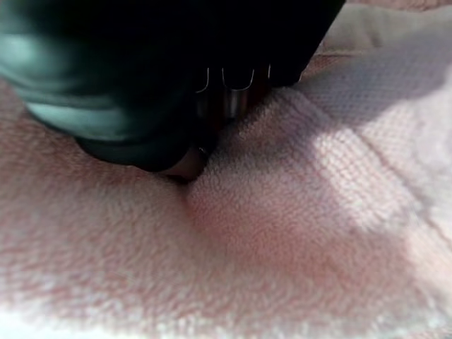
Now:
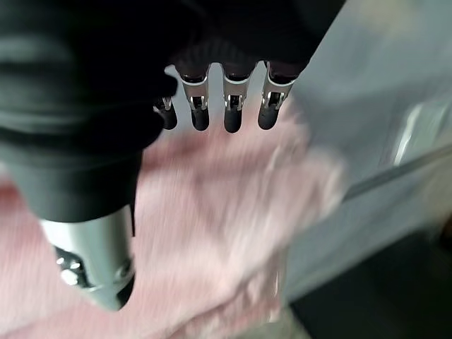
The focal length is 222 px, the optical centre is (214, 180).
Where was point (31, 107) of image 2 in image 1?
moved
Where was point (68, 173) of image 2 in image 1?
on the gripper
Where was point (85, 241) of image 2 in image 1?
moved
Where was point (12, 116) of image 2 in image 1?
moved
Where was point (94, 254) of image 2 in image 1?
moved
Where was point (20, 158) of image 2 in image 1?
moved
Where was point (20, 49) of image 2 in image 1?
moved
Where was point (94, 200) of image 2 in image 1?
on the gripper
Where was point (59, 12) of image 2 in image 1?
on the gripper
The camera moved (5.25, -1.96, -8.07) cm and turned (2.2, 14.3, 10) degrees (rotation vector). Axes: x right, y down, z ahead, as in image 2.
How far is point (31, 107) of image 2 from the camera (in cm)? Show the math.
In image 1: it moved, so can't triangulate
Estimated depth ≈ 4.7 cm
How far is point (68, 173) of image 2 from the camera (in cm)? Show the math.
In image 1: it moves with the camera, so can't triangulate
Estimated depth ≈ 5.3 cm
